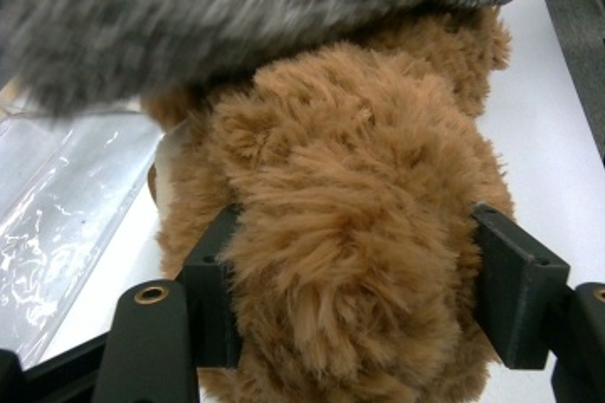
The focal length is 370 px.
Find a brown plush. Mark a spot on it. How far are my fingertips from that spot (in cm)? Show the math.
Where the fingertips would meet: pixel (355, 225), depth ~ 11.4 cm
Brown plush: pixel (338, 143), depth ~ 8.1 cm
Forward = object depth - fingertip depth = 8.1 - 11.4 = -3.3 cm
Right of the fingertips ~ -0.6 cm
Down from the fingertips ~ -2.0 cm
Straight-line distance = sqrt(forward**2 + right**2 + down**2) = sqrt((-3.3)**2 + (-0.6)**2 + (-2.0)**2) = 3.9 cm
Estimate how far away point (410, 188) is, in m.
0.080
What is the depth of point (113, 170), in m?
0.277
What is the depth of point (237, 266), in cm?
7.2
